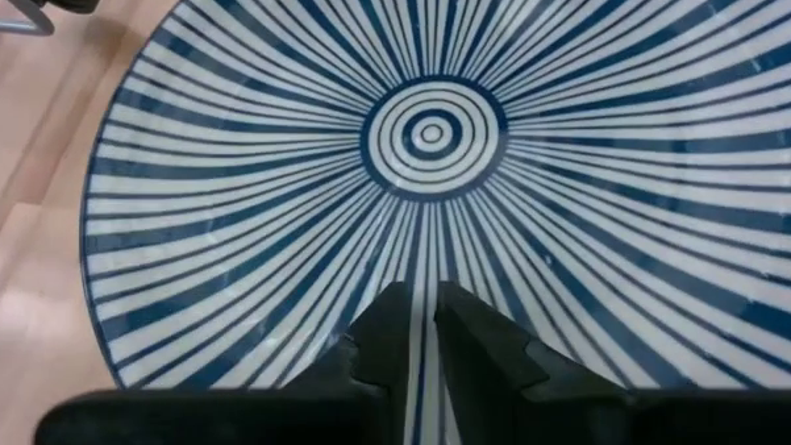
### how far ahead along the gripper direction is the blue-white striped dish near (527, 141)
Give it in mm.
32 mm

### Which way, and how far, should the hand shift sideways to be centered on the blue-white striped dish? Give it in mm.
32 mm right

